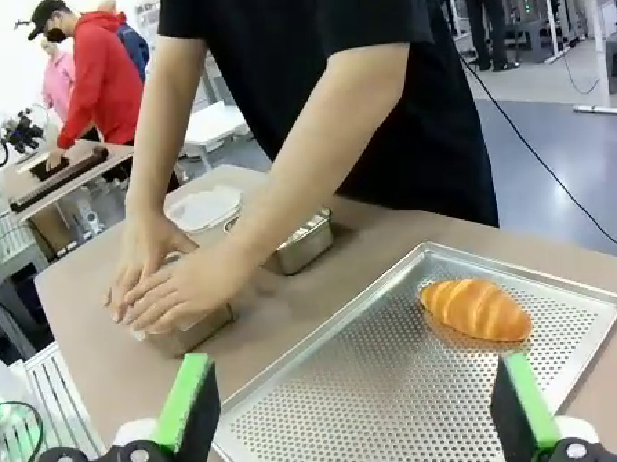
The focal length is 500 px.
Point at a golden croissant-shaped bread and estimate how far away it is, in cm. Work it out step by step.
Location: (472, 306)
Endpoints: (464, 332), (489, 282)
Size in pixels = √((489 - 464)² + (332 - 282)²) = 56 px
Physical size ≈ 6.2 cm
Distance from the camera = focal length · physical size / size in pixels = 500 · 6.2 / 56 = 55.4 cm
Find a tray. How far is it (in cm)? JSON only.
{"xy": [362, 436], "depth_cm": 46.2}
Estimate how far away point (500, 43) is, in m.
4.419
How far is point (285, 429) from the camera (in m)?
0.493
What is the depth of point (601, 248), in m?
1.930
